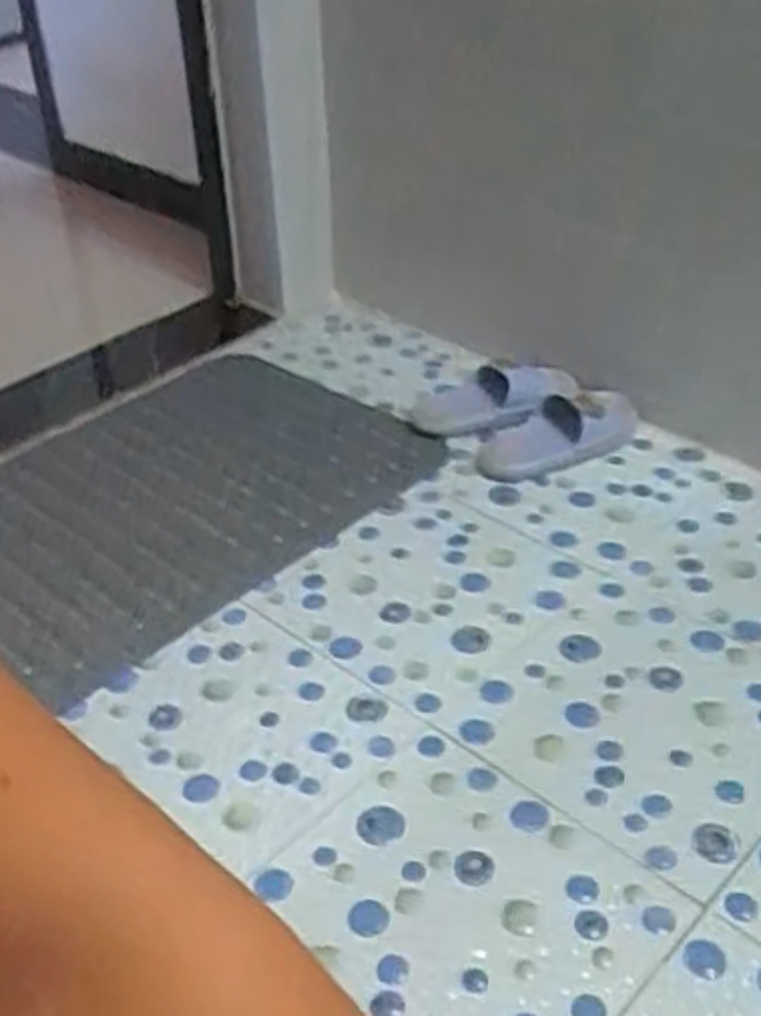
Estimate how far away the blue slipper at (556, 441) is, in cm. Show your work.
Edges: (475, 463), (635, 409)
Physical size across the view: about 21.2 cm
Size in pixels = sqrt((635 - 475)^2 + (463 - 409)^2) = 169 px
Focal length: about 1140 px
Depth = focal length * physical size / size in pixels = 1140 * 21.2 / 169 = 143.0 cm
